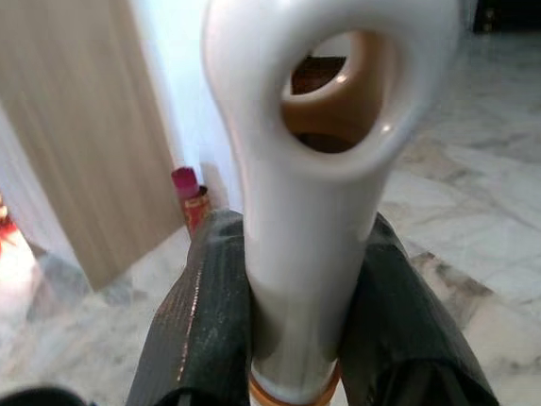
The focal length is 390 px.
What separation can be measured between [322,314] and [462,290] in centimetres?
115.1

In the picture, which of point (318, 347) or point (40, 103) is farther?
point (40, 103)

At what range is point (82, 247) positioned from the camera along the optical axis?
45.18 inches

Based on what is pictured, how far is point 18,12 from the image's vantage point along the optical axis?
891 mm

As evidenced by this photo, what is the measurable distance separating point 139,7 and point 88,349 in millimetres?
965

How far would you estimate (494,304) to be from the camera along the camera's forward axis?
1.01 m

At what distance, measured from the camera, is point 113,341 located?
1049mm

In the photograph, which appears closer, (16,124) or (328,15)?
(328,15)

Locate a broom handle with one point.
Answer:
[322, 167]

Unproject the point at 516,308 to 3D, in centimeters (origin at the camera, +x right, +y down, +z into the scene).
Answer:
(63.7, 27.3, 99.9)

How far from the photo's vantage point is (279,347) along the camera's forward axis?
0.242 ft

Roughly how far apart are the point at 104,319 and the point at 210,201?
1.573 ft

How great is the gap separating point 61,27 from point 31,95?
0.621 ft

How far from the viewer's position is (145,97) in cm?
120.6

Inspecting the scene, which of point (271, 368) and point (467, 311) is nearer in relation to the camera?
point (271, 368)

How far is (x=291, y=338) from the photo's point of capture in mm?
72

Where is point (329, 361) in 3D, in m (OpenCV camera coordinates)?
(0.012, 0.034, 0.081)

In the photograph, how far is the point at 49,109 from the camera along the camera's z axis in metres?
0.99
